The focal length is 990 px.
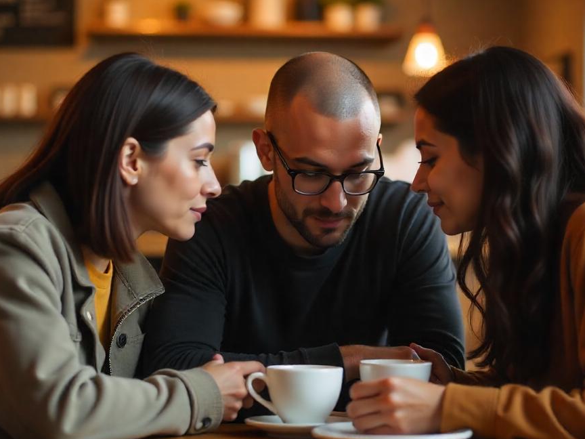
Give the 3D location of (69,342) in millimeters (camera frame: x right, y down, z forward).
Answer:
(-287, 158, 1276)

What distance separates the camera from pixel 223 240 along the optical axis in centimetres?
202

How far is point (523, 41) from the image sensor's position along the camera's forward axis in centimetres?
621

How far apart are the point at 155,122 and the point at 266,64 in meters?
4.70

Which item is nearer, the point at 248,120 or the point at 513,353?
the point at 513,353

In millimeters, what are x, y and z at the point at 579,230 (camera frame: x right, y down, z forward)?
(374, 14, 1280)

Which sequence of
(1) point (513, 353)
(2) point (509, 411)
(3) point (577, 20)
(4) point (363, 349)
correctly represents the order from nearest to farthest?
(2) point (509, 411)
(1) point (513, 353)
(4) point (363, 349)
(3) point (577, 20)

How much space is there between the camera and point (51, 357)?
123 cm

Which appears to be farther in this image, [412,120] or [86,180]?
[412,120]

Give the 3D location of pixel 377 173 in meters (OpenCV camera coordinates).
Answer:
(0.17, -0.09, 1.93)

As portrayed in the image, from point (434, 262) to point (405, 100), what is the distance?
13.7ft

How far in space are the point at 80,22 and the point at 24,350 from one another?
521 centimetres

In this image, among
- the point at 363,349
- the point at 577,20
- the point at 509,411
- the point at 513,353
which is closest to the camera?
the point at 509,411

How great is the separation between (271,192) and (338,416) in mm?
779

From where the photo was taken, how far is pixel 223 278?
2.00m

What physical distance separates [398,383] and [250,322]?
2.80ft

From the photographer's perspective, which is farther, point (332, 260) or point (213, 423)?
point (332, 260)

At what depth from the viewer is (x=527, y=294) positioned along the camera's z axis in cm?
136

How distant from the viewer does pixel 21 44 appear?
617 cm

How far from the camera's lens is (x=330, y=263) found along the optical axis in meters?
2.06

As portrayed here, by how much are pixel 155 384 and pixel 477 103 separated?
0.59 meters

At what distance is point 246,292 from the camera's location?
2028mm

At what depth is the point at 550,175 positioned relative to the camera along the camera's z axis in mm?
1379
